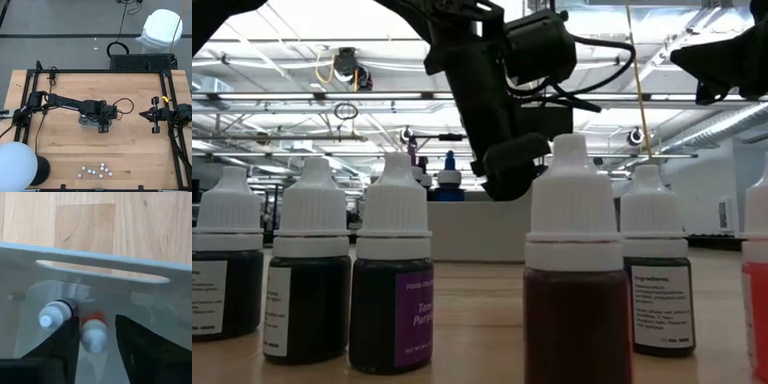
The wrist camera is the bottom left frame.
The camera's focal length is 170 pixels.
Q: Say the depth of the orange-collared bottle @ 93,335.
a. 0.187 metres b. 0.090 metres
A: b
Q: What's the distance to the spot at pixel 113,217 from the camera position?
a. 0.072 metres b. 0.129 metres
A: b
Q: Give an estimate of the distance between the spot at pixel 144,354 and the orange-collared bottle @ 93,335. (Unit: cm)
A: 2.9 centimetres.
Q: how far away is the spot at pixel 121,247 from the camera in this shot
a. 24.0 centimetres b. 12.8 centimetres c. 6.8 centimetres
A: b
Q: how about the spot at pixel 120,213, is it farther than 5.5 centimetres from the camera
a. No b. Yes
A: b
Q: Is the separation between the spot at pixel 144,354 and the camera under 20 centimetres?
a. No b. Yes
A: b
